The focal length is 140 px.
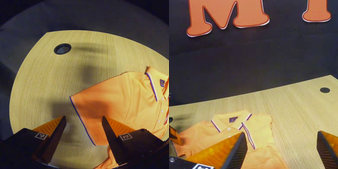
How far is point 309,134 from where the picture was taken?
404 millimetres

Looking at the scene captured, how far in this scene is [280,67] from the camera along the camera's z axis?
671 mm

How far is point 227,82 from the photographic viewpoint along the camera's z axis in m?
0.683

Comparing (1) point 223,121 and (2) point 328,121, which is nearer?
(2) point 328,121

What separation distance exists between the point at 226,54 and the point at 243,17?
19.5 cm

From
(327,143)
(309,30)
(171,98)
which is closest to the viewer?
(327,143)

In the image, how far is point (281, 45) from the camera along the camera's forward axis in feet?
1.959

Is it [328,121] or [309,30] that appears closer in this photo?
[328,121]

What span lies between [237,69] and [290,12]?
37.5 centimetres

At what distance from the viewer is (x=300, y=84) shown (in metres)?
0.723

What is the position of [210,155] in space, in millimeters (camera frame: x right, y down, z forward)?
(-39, 68, 101)

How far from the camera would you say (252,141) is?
0.418 metres

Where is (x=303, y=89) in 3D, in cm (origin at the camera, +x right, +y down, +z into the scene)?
(25.0, 3.2, 66.6)

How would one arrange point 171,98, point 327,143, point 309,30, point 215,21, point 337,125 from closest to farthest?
point 327,143 → point 337,125 → point 215,21 → point 309,30 → point 171,98

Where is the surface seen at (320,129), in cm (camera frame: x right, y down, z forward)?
(22.0, 17.8, 41.4)

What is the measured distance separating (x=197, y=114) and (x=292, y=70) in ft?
1.751

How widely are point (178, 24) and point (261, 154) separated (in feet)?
2.043

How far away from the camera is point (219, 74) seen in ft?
2.129

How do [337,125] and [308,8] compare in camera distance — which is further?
[308,8]

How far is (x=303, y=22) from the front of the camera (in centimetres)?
53.6

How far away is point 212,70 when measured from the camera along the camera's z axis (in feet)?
2.071

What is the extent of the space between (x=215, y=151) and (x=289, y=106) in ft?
1.622

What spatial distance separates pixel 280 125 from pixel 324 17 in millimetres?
576
